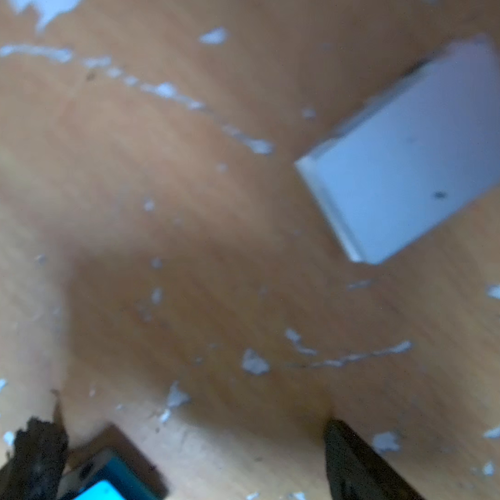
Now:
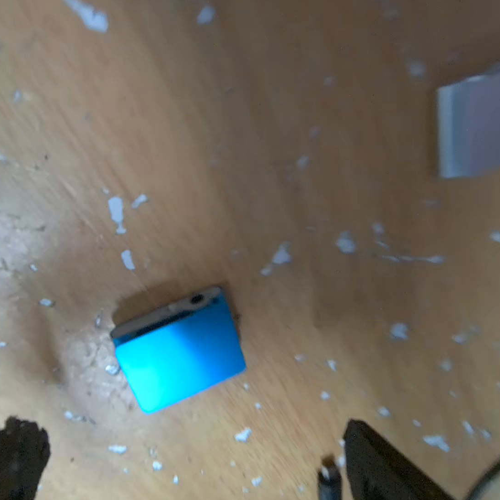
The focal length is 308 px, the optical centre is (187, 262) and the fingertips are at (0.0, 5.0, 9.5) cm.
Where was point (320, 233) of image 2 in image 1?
[215, 361]
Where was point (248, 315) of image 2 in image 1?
[165, 465]
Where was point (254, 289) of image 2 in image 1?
[159, 437]
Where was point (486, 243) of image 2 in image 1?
[479, 304]
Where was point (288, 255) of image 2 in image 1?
[185, 394]
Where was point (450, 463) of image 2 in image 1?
out of view
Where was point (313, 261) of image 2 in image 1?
[220, 392]
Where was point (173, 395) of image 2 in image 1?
out of view
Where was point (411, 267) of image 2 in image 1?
[363, 366]
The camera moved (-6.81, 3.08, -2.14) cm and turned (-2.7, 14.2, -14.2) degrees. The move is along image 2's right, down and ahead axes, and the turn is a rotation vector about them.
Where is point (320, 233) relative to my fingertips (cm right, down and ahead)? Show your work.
Same point in image 1: (215, 361)
Lens distortion: small
Corrected for the turn = (215, 361) rotated by (2.7, -14.2, 14.2) degrees = (115, 341)
Shift in x = 115 - 320 = -205 px
Pixels from centre = 115 - 187 = -72 px
Depth = (focal length * move right - pixels from centre * move ahead) / shift = (308 * (-6.81) - (-72) * (-2.14)) / (-205) = (-2097.48 - 154.08) / (-205) = -2251.56 / (-205) = 11.0 cm
Right of the camera = (x - centre x) * depth / focal length = (320 - 187) * 11.0 / 308 = 4.8 cm
Down from the camera = (y - centre y) * depth / focal length = (233 - 262) * 11.0 / 308 = -1.0 cm
Offset = (right, down, depth) - fingertips = (4.8, -1.0, 11.0) - (0.0, 5.0, 9.5) = (4.8, -6.0, 1.5) cm
Is that point where the fingertips would close? no
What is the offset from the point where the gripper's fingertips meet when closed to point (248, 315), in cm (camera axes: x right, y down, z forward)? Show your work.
Same point in image 1: (165, 465)
Lens distortion: small
Corrected for the turn = (165, 465) rotated by (2.7, -14.2, 14.2) degrees = (37, 437)
Shift in x = 37 - 248 = -211 px
Pixels from centre = 37 - 187 = -150 px
Depth = (focal length * move right - pixels from centre * move ahead) / shift = (308 * (-6.81) - (-150) * (-2.14)) / (-211) = (-2097.48 - 321) / (-211) = -2418.48 / (-211) = 11.5 cm
Right of the camera: about 2.3 cm
Down from the camera: about 1.8 cm
Offset = (right, down, depth) - fingertips = (2.3, 1.8, 11.5) - (0.0, 5.0, 9.5) = (2.3, -3.2, 2.0) cm
Is that point where the fingertips would close? no
